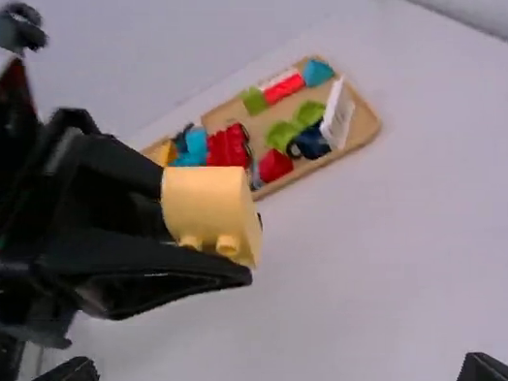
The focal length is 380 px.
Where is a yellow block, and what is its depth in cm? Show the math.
Location: (208, 206)
Endpoints: (164, 217), (257, 217)
Span in the image = 257 - 164 = 93 px
True span ≈ 3.7 cm
Distance from the camera = focal length * true span / span in the image = 380 * 3.7 / 93 = 15.1 cm
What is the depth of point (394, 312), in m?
0.315
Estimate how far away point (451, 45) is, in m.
0.509
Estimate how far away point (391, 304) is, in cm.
32.0
